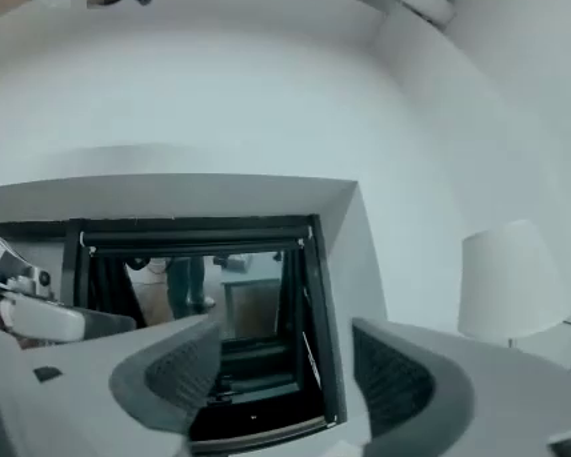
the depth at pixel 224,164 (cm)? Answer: 46.3 centimeters
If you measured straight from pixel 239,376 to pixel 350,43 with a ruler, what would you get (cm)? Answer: 212.5 centimeters
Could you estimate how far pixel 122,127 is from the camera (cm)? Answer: 41.4 centimeters
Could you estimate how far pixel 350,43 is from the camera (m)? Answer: 0.982 meters
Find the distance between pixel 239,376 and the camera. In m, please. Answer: 0.951 meters
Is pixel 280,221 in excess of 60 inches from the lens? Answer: No
